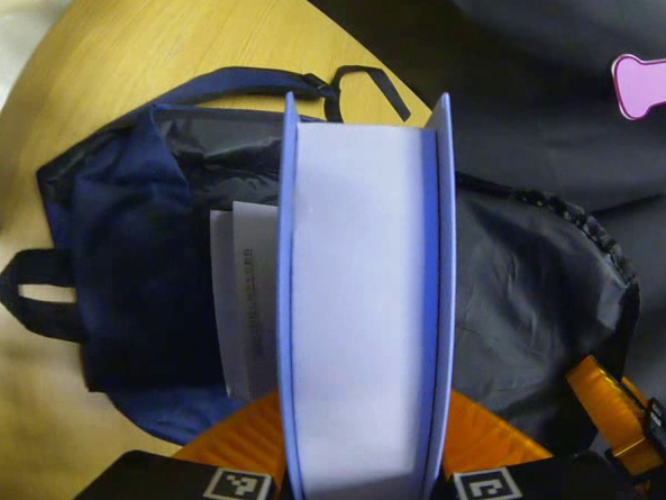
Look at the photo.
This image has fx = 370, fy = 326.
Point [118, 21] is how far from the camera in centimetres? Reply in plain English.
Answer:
It's 20.5 cm away.
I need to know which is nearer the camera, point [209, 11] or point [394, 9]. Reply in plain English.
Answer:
It's point [209, 11].
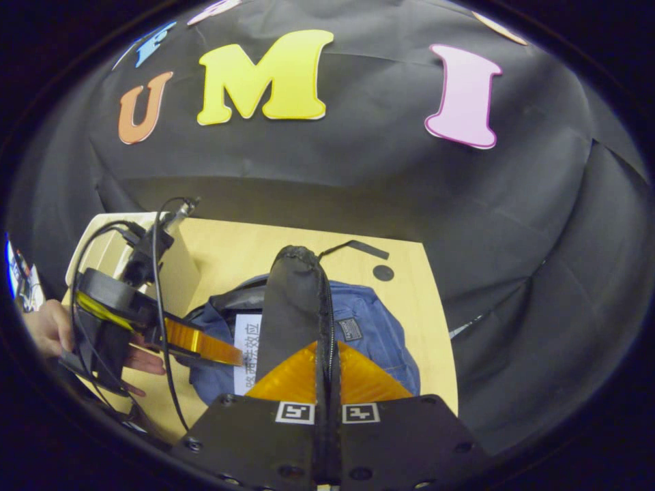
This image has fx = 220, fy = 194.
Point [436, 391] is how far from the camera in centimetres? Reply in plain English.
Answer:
It's 30.2 cm away.
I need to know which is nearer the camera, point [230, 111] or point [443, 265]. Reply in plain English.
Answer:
It's point [230, 111].
